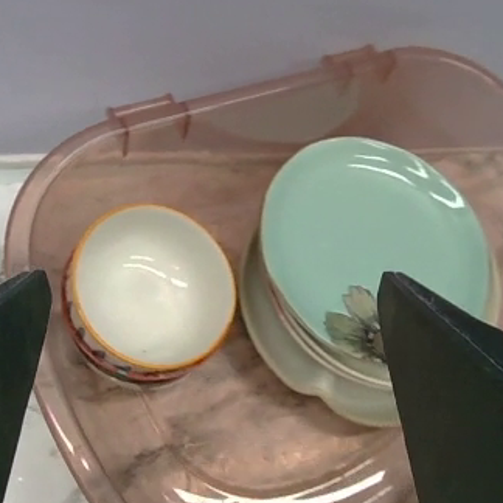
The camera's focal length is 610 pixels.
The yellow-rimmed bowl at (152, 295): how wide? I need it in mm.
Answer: 111 millimetres
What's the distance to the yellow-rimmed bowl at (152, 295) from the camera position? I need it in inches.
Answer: 16.1 inches
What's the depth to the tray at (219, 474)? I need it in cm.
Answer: 45.3 centimetres
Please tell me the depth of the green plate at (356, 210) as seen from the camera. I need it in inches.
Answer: 19.7 inches
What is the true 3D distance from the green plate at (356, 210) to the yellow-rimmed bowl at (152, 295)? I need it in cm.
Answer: 18.8 centimetres
